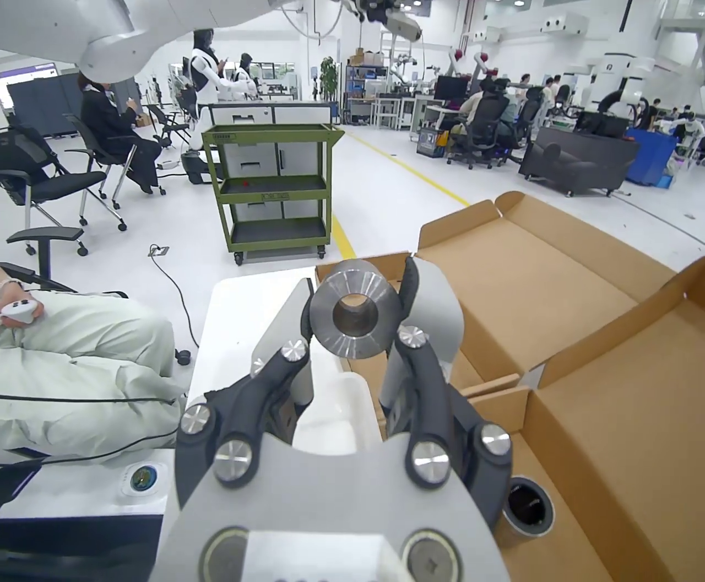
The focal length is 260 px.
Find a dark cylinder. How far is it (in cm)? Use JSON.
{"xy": [527, 508], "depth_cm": 22.2}
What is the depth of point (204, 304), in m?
1.38
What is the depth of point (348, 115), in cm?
513.5
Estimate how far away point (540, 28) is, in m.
4.14
